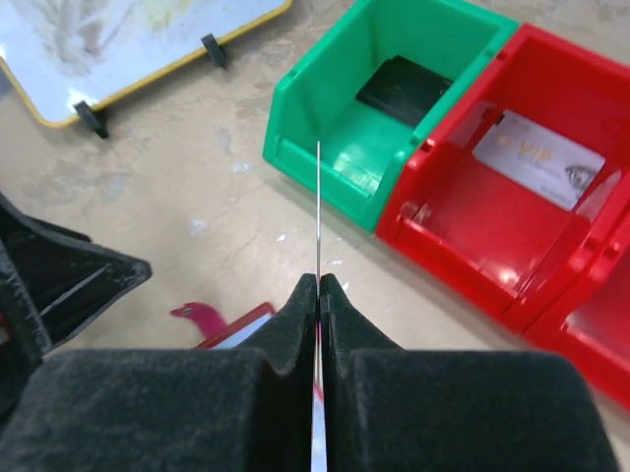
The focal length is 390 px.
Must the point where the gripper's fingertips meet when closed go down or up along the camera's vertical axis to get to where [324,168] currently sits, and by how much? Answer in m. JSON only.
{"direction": "up", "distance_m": 0.072}

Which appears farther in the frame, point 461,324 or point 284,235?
point 284,235

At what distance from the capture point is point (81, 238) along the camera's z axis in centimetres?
30.6

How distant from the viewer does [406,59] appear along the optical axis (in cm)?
36.8

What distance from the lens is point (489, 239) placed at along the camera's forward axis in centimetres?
30.2

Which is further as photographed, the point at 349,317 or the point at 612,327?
the point at 612,327

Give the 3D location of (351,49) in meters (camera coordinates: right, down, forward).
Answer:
(0.026, -0.161, 0.323)

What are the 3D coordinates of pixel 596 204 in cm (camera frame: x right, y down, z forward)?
(18.1, -2.5, 25.2)

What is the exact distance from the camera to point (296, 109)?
316 mm

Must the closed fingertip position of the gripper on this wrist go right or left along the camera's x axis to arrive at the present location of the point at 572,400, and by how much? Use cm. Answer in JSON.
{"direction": "right", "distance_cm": 2.2}

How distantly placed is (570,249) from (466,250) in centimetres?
7.1

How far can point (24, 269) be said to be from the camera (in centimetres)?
19.6

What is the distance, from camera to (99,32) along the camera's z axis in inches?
15.16

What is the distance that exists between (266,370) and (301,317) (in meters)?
0.06

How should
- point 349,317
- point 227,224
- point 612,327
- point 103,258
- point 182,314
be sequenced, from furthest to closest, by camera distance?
1. point 227,224
2. point 182,314
3. point 612,327
4. point 103,258
5. point 349,317

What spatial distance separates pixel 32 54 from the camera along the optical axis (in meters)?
0.38

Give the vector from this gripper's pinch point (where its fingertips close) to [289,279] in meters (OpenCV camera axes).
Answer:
(-0.025, 0.016, 0.176)

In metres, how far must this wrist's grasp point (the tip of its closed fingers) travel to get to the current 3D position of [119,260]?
0.16

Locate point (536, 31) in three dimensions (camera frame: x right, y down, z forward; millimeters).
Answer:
(150, -146, 266)

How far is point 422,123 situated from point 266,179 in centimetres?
15.9

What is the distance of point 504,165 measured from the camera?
319mm

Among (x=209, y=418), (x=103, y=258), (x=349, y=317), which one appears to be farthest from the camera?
(x=103, y=258)

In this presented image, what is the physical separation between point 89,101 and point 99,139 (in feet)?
0.13

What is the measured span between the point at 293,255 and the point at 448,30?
223 mm

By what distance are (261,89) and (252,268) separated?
0.629 feet

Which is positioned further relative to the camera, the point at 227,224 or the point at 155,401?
the point at 227,224

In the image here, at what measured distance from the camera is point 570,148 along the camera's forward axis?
0.31 meters
